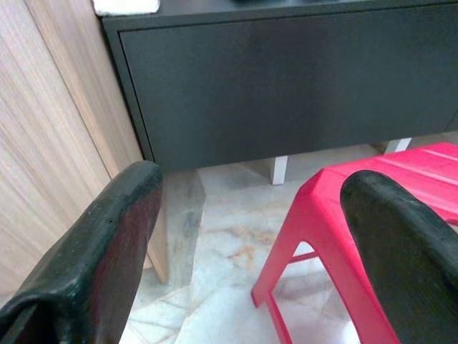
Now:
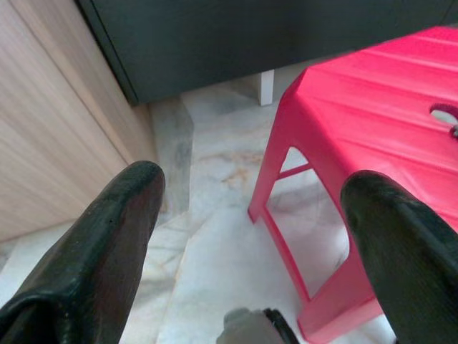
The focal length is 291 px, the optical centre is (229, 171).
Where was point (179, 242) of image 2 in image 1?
[176, 320]
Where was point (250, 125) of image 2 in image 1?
[260, 202]
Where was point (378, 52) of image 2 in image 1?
[391, 161]
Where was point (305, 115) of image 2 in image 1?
[321, 215]
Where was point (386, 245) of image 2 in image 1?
on the gripper
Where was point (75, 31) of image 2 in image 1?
[115, 111]
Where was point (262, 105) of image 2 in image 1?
[274, 184]
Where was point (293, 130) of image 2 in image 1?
[307, 226]
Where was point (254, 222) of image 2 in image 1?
[257, 307]
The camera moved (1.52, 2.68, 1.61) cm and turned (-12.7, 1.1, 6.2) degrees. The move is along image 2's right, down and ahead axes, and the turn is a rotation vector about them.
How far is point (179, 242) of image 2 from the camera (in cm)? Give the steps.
In image 1: (176, 320)
Lens distortion: small
Corrected for the turn = (176, 320) rotated by (12.7, -1.1, -6.2) degrees = (187, 251)
Parallax in y = 251 − 242 = 9 px, too small to triangulate
Depth by eye ≈ 69.0 cm
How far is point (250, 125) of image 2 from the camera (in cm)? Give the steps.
In image 1: (260, 202)
Lens distortion: small
Corrected for the turn = (260, 202) rotated by (12.7, -1.1, -6.2) degrees = (254, 134)
Parallax in y = 134 − 125 = 9 px, too small to triangulate
Depth by eye ≈ 86.1 cm
